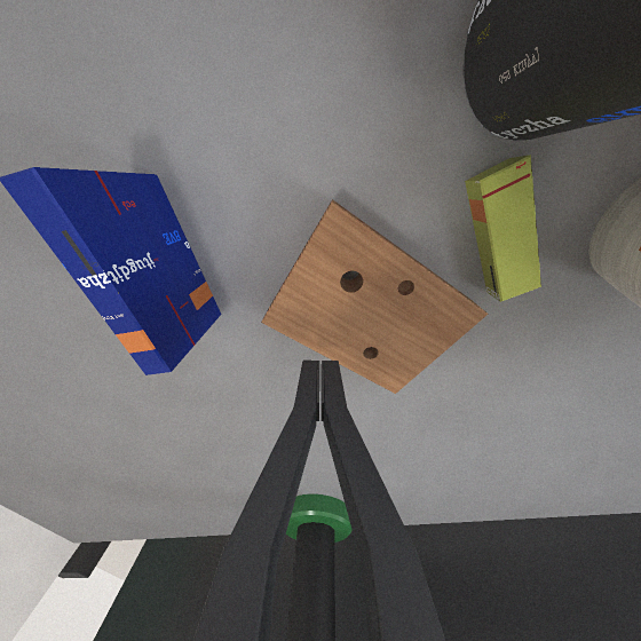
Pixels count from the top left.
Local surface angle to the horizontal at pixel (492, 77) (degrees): 90°
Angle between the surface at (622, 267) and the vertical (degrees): 14°
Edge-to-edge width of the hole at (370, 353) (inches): 0.4 in
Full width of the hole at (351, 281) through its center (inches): 0.5 in
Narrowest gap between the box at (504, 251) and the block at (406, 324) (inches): 0.4 in
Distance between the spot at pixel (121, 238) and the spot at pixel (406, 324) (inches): 5.7 in
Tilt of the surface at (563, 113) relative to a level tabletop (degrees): 90°
